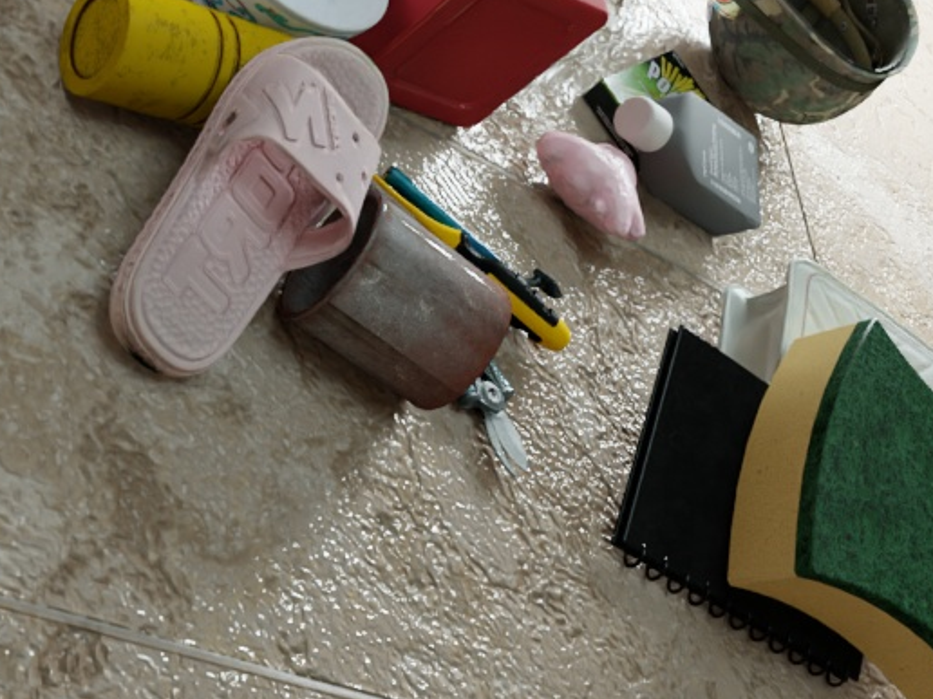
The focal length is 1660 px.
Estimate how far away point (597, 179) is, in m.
1.208
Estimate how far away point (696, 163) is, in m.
1.299
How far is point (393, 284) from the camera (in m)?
0.925
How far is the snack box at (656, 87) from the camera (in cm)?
140.6
